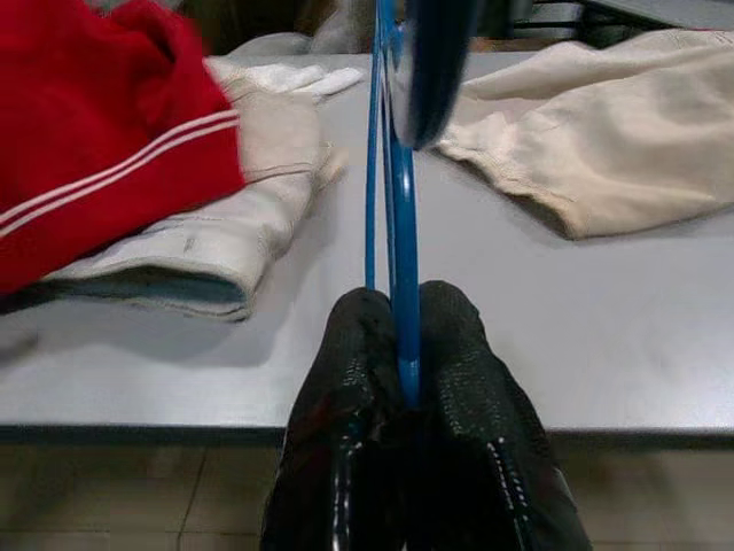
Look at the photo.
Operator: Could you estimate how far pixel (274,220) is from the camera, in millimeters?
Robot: About 263 millimeters from the camera.
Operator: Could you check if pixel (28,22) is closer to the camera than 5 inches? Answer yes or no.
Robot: No
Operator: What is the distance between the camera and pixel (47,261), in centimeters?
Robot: I'd say 24.2 centimeters.
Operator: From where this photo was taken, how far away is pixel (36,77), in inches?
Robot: The camera is 10.2 inches from pixel (36,77).
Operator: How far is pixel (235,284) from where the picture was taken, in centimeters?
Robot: Close to 24.3 centimeters.
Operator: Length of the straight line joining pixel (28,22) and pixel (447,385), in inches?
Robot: I'd say 12.8 inches.
